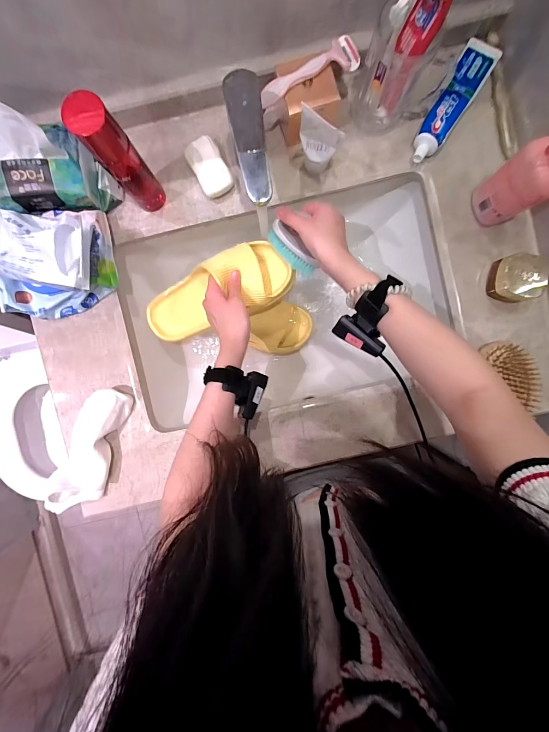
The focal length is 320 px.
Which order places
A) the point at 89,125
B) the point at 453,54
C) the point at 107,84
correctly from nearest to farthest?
1. the point at 89,125
2. the point at 107,84
3. the point at 453,54

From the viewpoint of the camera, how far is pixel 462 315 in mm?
501

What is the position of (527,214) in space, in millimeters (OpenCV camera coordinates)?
(388, -233, 484)

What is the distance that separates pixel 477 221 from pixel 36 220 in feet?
2.14

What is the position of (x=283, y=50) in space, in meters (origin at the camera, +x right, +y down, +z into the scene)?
(0.012, -0.425, 0.423)

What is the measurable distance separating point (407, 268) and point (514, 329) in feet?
0.66

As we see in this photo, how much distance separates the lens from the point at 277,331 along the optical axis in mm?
604

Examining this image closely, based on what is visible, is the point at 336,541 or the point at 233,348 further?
the point at 233,348

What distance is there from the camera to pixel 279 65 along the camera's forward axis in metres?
0.42

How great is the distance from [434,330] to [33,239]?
1.649 ft

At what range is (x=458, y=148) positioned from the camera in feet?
1.60

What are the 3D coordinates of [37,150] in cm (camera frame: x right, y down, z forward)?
(-30.6, -27.9, 40.6)

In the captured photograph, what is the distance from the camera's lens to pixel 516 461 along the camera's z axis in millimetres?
248

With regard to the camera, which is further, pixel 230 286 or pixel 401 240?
pixel 401 240

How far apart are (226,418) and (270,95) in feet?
1.41

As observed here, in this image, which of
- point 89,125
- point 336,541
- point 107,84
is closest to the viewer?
point 336,541

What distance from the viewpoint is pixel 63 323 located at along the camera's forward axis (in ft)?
1.63

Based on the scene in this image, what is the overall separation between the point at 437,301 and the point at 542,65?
32.6 cm

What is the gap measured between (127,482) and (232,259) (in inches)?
15.48

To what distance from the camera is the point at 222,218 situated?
0.50m

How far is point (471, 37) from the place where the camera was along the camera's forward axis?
0.48 meters

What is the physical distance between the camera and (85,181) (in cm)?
44.6
